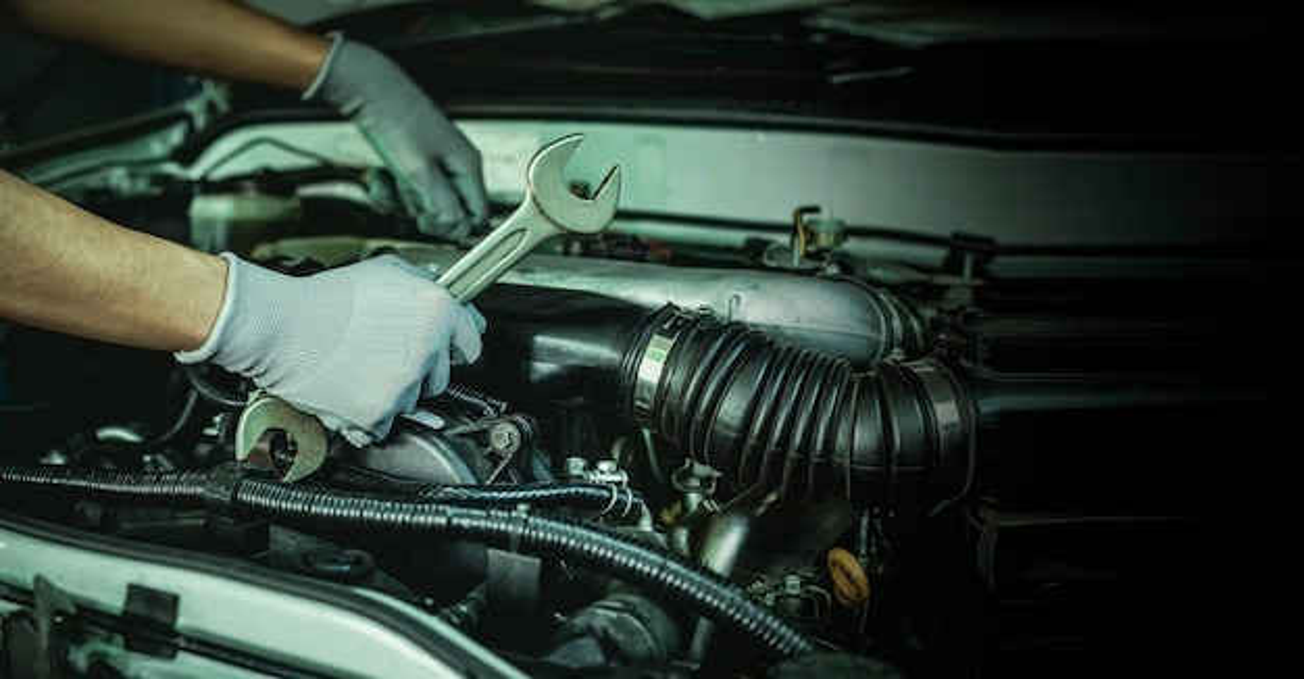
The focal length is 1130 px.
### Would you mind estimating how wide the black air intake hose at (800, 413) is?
7.3 cm

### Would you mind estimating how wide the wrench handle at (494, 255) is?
2.2 cm

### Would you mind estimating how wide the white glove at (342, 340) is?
9.0 cm

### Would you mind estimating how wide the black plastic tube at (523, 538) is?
1.9 cm

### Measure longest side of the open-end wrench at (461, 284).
26.6 cm

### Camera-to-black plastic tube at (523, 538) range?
54.9 cm

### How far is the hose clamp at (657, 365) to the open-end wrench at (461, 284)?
11.9 cm

